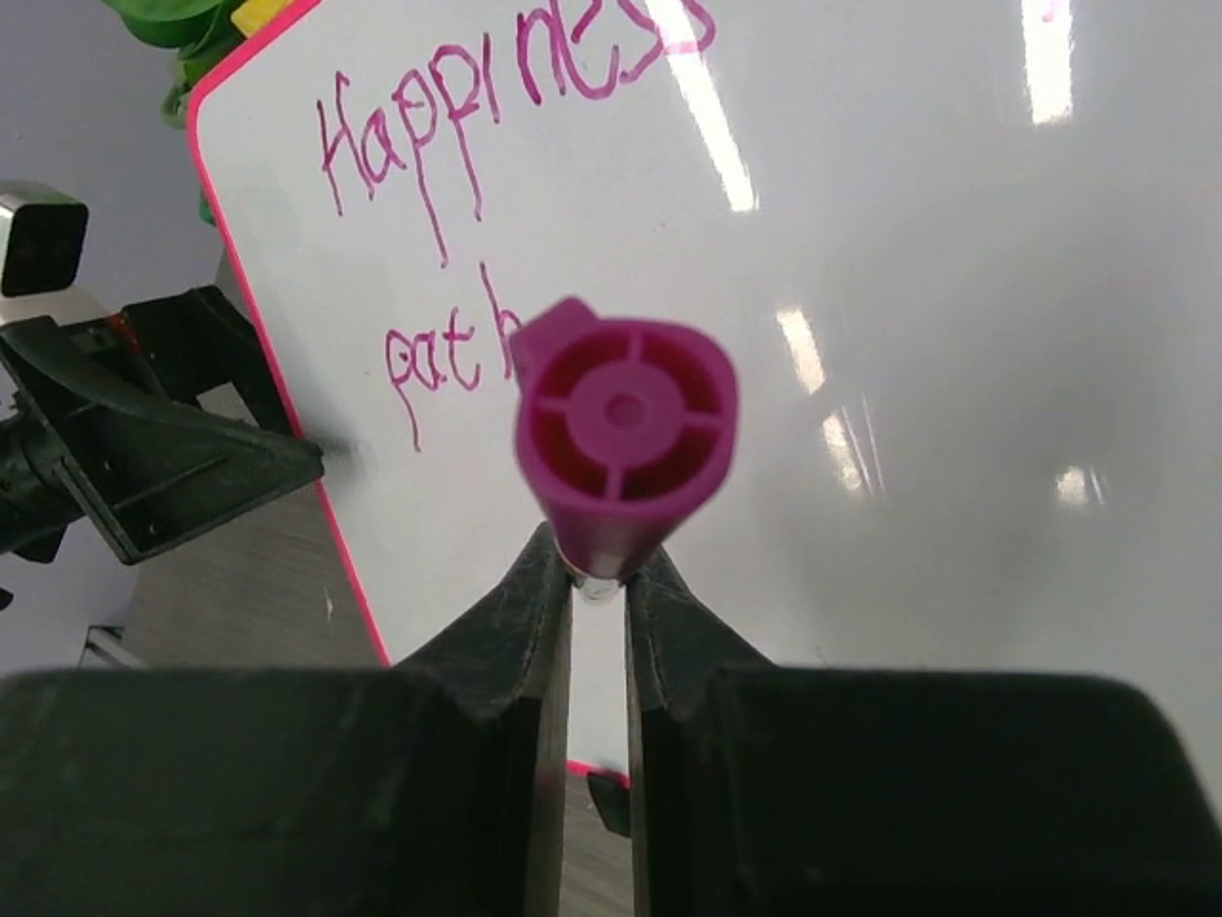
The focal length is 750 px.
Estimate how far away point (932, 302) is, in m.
0.17
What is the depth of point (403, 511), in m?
0.32
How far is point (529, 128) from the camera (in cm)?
21.3
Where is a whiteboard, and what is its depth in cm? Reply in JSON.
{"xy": [936, 214], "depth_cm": 16.0}
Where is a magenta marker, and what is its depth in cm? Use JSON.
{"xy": [631, 400], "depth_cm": 5.3}
